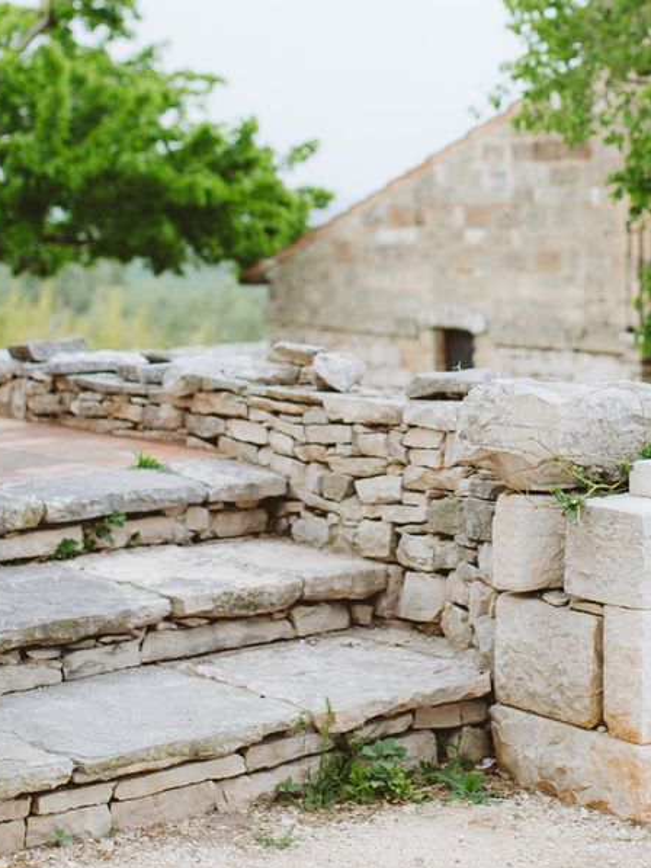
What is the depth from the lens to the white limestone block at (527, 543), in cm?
580.1
